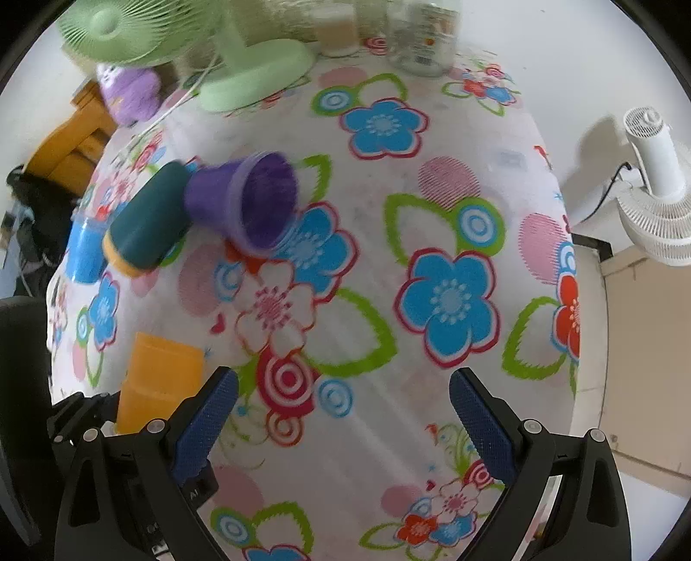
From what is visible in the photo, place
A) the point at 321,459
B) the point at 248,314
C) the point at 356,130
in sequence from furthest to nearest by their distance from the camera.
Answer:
the point at 356,130, the point at 248,314, the point at 321,459

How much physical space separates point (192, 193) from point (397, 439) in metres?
0.239

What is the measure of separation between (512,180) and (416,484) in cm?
27.1

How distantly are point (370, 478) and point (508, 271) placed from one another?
0.192 meters

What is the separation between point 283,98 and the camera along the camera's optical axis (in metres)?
0.248

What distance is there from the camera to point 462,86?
22.1 cm

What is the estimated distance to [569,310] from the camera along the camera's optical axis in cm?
16.5

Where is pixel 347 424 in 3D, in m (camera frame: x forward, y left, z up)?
(0.176, -0.003, -0.093)

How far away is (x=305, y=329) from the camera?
193 millimetres

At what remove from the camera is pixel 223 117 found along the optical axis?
258 millimetres

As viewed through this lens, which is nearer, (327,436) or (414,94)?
(327,436)

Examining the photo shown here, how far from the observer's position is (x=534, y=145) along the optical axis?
0.196 meters

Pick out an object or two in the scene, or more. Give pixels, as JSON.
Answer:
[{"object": "wooden chair", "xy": [71, 143]}, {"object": "purple plush toy", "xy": [131, 92]}, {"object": "white fan", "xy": [656, 181]}]

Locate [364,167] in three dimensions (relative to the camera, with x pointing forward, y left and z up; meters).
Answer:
(0.211, -0.018, 0.111)

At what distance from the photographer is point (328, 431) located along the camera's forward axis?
17.6 cm

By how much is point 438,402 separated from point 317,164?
0.722ft

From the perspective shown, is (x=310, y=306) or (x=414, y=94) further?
(x=414, y=94)

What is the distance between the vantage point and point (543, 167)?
19.0 centimetres
